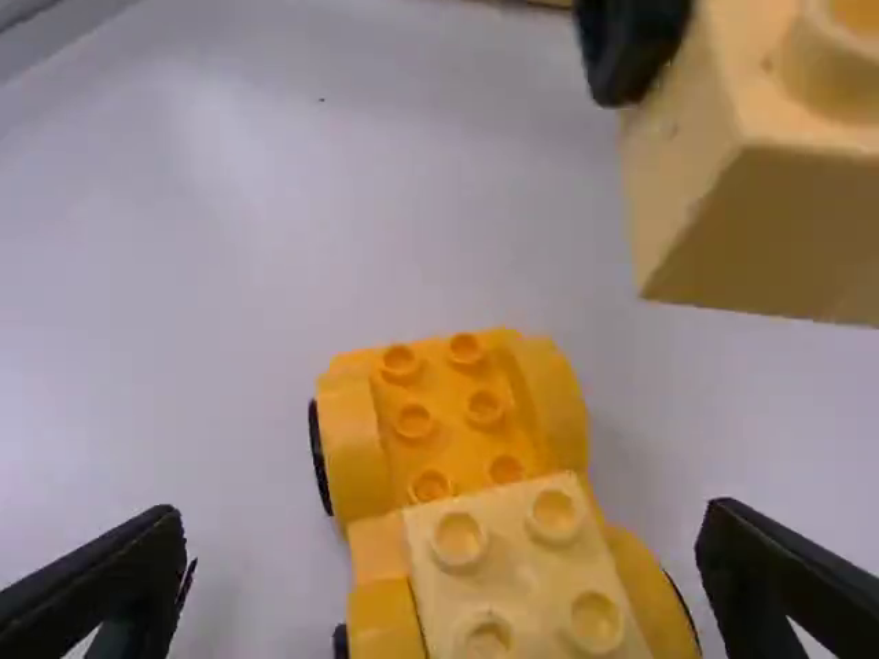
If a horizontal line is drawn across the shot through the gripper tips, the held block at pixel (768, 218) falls above it.
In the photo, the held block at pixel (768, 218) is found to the right of the gripper.
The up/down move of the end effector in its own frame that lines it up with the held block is 6.3 cm up.
